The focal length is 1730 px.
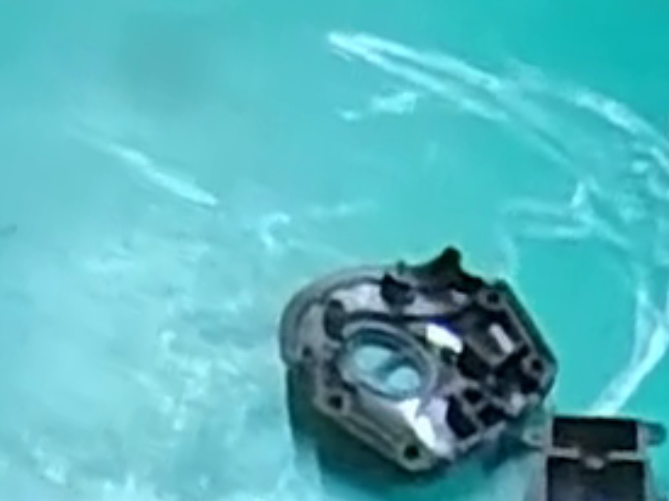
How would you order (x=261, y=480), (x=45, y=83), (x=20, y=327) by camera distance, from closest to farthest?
(x=261, y=480)
(x=20, y=327)
(x=45, y=83)

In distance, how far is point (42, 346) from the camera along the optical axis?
1.338 feet

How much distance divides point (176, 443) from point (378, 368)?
0.050m

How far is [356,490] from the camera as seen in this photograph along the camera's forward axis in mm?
373

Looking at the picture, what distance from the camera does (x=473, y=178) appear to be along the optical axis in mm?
452

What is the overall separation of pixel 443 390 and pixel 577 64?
12.6cm

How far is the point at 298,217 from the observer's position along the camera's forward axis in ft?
1.437

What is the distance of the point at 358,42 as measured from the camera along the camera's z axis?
0.486m

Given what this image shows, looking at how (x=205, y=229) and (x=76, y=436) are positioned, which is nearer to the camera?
(x=76, y=436)

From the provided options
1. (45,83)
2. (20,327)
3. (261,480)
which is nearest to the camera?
(261,480)

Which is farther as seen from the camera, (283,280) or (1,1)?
(1,1)

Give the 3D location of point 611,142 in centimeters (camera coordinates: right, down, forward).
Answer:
(7.2, -2.8, 45.5)

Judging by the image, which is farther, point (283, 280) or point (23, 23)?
point (23, 23)

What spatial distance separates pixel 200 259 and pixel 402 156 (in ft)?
0.225

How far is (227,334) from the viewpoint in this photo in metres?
0.405

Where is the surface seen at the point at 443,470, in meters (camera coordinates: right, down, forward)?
(0.023, 0.047, 0.371)

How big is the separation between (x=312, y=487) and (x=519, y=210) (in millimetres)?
104

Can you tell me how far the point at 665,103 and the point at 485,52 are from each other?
2.02 inches

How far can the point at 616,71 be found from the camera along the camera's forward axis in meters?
0.466

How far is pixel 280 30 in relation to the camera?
495 millimetres

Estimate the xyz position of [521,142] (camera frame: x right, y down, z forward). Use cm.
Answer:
(4.9, -2.8, 45.7)

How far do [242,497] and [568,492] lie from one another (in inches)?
2.72

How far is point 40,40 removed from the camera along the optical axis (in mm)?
488
